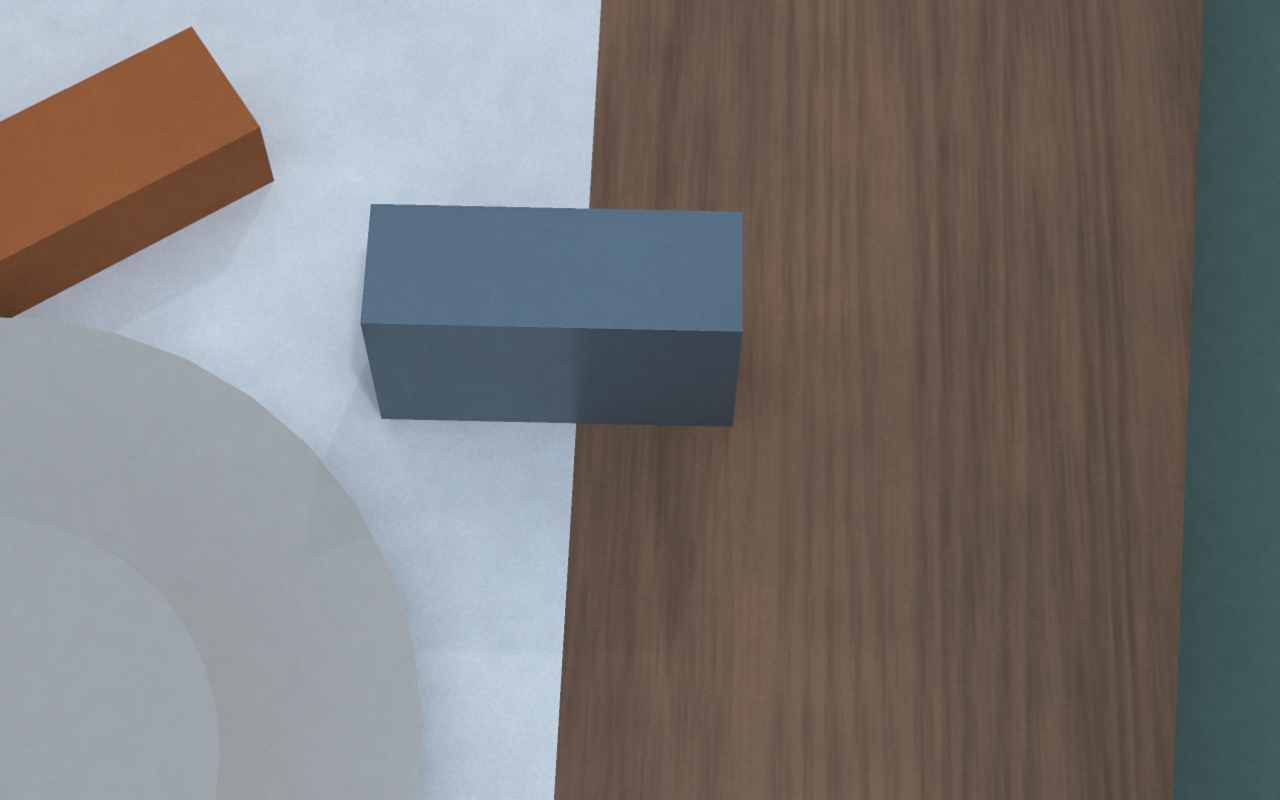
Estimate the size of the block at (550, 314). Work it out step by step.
Physical size ≈ 8.7 cm
Edges: (361, 311), (742, 319)
Apparent size = √((742 - 361)² + (319 - 311)²) = 381 px
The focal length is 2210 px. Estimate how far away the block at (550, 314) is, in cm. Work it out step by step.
Distance from the camera = focal length × physical size / apparent size = 2210 × 8.7 / 381 = 50.5 cm
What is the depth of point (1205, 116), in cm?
58.1
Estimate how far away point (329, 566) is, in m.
0.515
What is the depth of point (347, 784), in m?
0.493
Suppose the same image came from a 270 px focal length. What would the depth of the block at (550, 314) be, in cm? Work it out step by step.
Distance from the camera = focal length × physical size / apparent size = 270 × 8.7 / 381 = 6.2 cm
